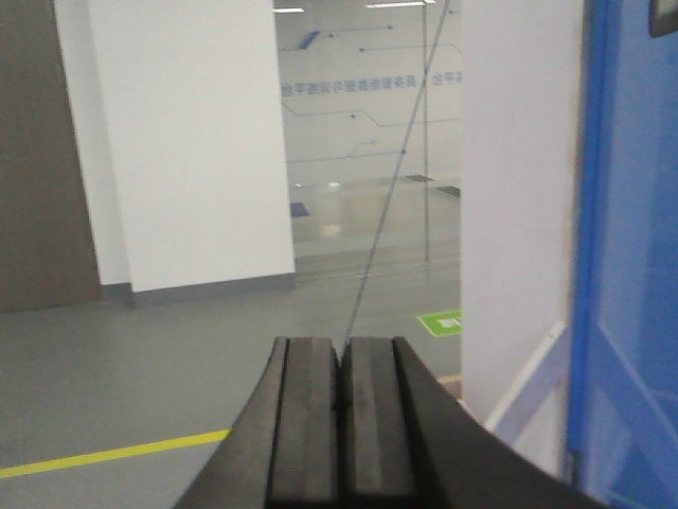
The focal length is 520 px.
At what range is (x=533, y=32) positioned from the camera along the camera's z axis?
4.047ft

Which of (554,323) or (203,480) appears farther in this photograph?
(554,323)

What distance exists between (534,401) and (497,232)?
1.537 ft

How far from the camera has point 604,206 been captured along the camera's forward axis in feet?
3.498

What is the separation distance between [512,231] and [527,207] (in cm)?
10.4

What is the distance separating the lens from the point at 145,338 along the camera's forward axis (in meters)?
2.745

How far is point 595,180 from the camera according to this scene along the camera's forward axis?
1.085m

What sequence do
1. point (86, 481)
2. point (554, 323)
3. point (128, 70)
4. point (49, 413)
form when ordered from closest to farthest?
point (554, 323)
point (86, 481)
point (49, 413)
point (128, 70)

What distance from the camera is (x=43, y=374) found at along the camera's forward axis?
2.452m

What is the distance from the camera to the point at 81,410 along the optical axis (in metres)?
2.116

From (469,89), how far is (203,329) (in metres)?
1.920

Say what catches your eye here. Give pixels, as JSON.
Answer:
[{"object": "blue door", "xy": [636, 265]}]

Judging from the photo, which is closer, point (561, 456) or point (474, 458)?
point (474, 458)

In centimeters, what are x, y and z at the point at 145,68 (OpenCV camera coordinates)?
(-107.1, -92.8, 291.6)

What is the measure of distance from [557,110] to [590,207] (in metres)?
0.226

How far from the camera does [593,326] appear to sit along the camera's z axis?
3.743 ft

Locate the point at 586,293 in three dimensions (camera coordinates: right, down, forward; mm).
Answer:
(532, 121, 1160)

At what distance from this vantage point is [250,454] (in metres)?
0.079
